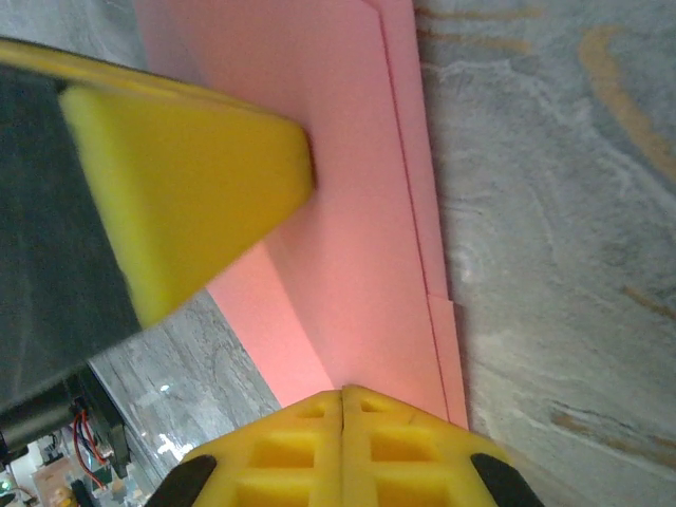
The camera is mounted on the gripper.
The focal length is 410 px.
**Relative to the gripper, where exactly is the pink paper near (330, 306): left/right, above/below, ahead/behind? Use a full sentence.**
The TCP reaches the pink paper near (330, 306) after a tool-frame translation of 0.1 in left, 0.9 in up and 0.2 in forward.

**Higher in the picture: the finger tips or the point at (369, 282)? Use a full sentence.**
In the picture, the point at (369, 282) appears higher than the finger tips.

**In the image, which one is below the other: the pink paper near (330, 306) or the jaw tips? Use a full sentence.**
The jaw tips appear below the pink paper near (330, 306) in the image.

